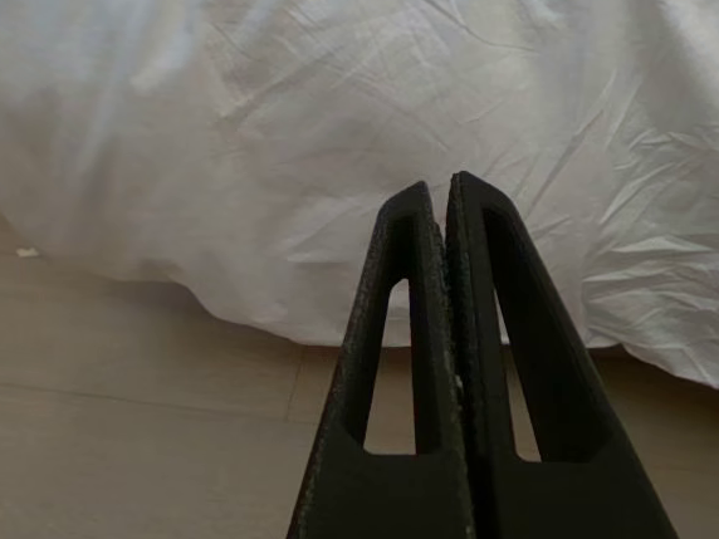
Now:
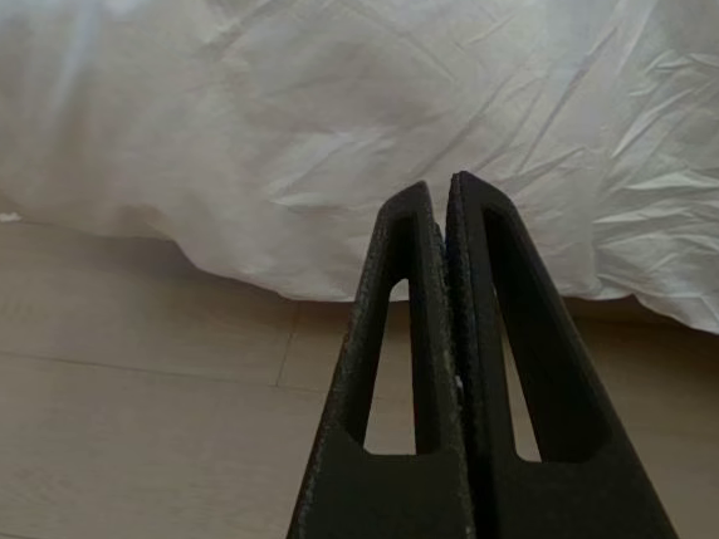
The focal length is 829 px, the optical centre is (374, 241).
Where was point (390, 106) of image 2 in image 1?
[394, 175]
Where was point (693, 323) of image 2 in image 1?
[676, 372]
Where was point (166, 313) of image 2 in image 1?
[179, 348]
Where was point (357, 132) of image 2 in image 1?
[363, 198]
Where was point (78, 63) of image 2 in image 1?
[104, 132]
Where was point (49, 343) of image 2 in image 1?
[68, 377]
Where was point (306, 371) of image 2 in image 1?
[313, 405]
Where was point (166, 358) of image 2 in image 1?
[180, 392]
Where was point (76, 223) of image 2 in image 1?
[96, 269]
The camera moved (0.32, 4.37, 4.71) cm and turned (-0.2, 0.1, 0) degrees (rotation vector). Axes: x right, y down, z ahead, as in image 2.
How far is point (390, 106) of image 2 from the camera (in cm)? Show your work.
In image 1: (394, 175)
Lens distortion: small
Corrected for the turn = (394, 175) rotated by (0.2, -0.1, 0) degrees = (393, 172)
Disparity in y = 172 - 106 = 66 px
Pixels from centre = 172 - 241 = -69 px
Depth = (focal length × move down - pixels from centre × move ahead) / disparity = (829 × 4.37 - (-69) × 4.71) / 66 = (3622.73 - (-324.99)) / 66 = 3947.72 / 66 = 59.8 cm
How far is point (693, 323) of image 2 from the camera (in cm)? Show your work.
In image 1: (676, 372)
Lens distortion: small
Corrected for the turn = (676, 372) rotated by (0.2, -0.1, 0) degrees = (674, 369)
Disparity in y = 369 - 323 = 46 px
Pixels from centre = 369 - 241 = 128 px
Depth = (focal length × move down - pixels from centre × move ahead) / disparity = (829 × 4.37 - 128 × 4.71) / 46 = (3622.73 - 602.88) / 46 = 3019.85 / 46 = 65.6 cm
